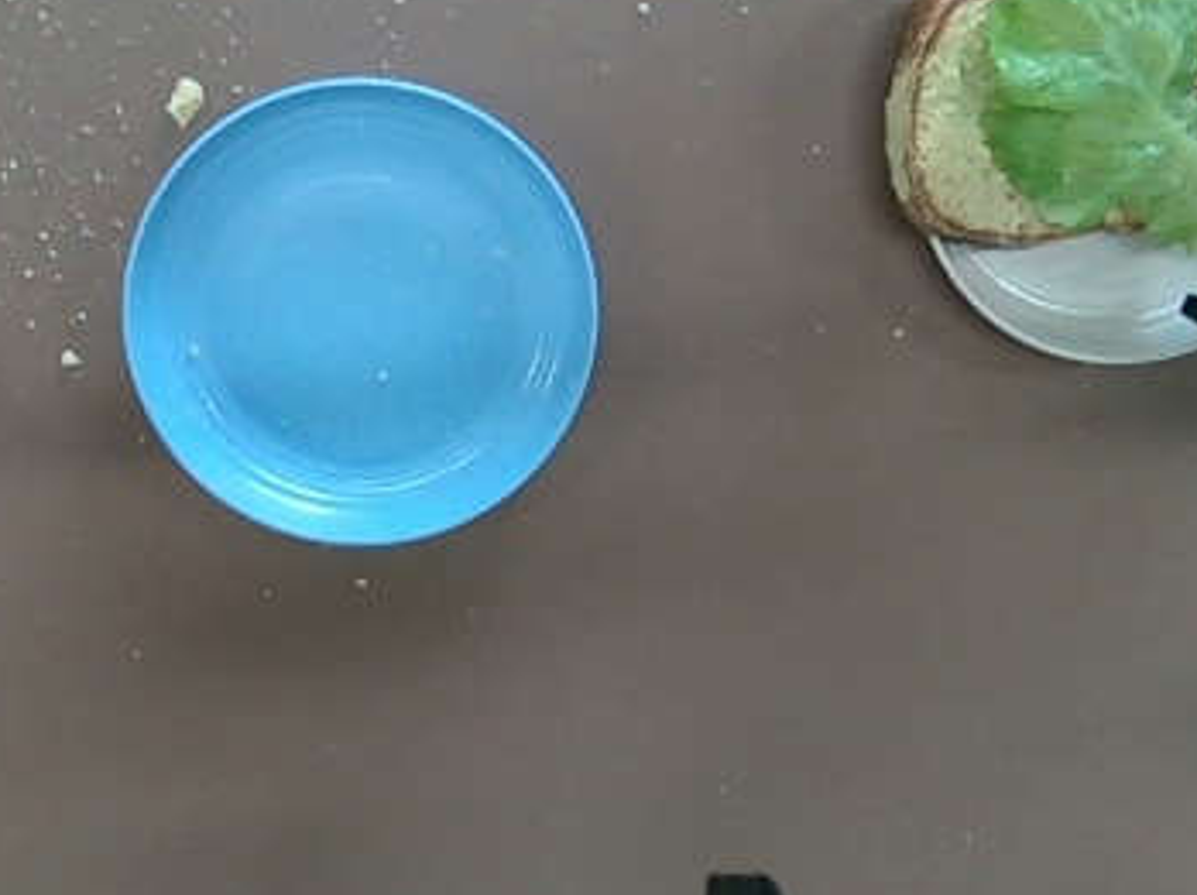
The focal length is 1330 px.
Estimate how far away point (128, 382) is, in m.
0.585
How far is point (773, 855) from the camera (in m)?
0.653
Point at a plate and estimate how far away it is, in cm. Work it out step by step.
Location: (358, 276)
Opposite edges: (125, 312), (598, 312)
Apparent size = 598 - 125 = 473 px
Physical size ≈ 19.8 cm
Depth = focal length × physical size / apparent size = 1330 × 19.8 / 473 = 55.7 cm
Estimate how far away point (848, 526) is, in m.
0.610
